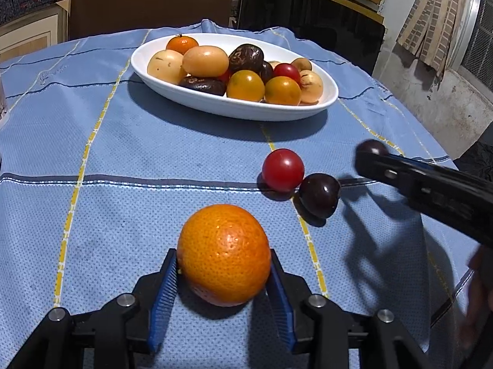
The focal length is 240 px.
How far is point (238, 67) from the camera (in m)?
0.210
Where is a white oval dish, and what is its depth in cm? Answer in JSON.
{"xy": [236, 108], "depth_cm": 18.1}
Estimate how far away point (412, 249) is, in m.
0.150
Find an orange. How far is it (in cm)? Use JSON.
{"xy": [224, 254], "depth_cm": 8.9}
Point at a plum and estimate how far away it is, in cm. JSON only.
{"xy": [373, 146], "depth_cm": 15.3}
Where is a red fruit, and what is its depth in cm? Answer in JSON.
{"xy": [282, 169], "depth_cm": 15.3}
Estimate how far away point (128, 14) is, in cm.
83.5
